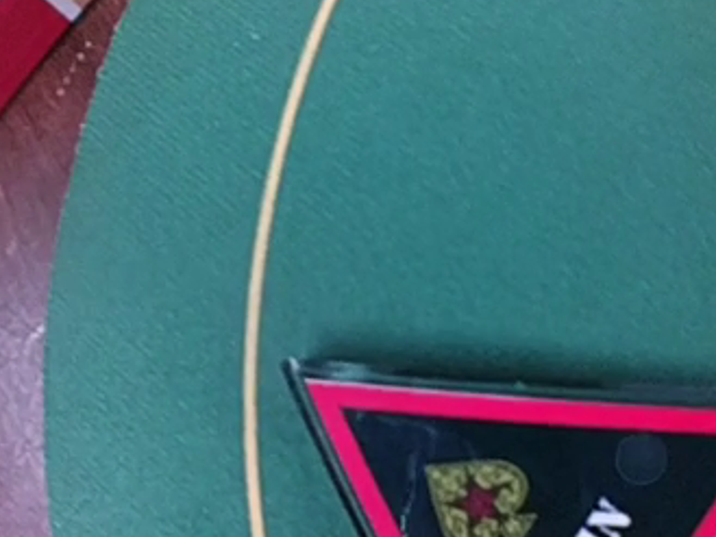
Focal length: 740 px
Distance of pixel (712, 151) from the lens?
approximately 3.7 inches

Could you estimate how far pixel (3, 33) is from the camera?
approximately 4.4 inches

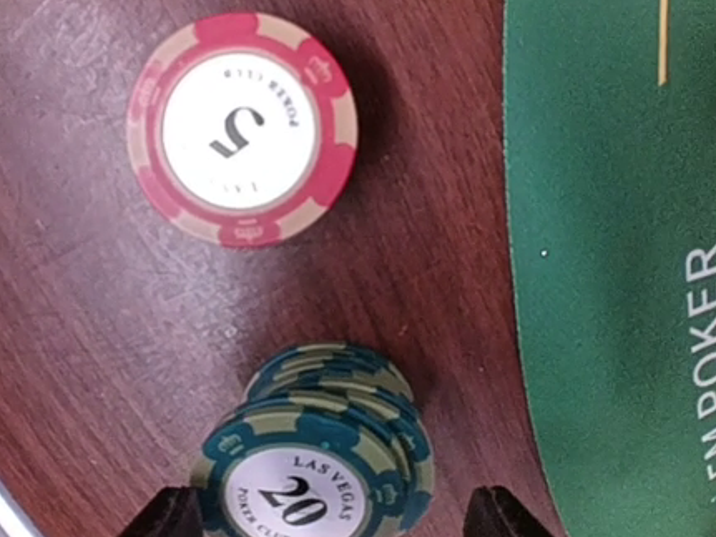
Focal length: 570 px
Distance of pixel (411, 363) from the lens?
approximately 4.8 inches

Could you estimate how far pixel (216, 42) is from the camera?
approximately 3.3 inches

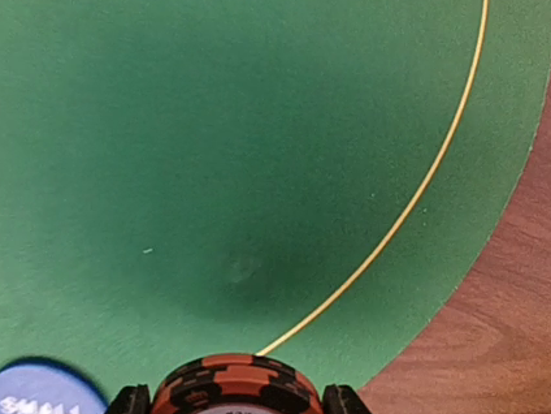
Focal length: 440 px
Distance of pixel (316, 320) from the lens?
approximately 5.7 inches

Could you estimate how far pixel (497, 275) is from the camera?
approximately 6.2 inches

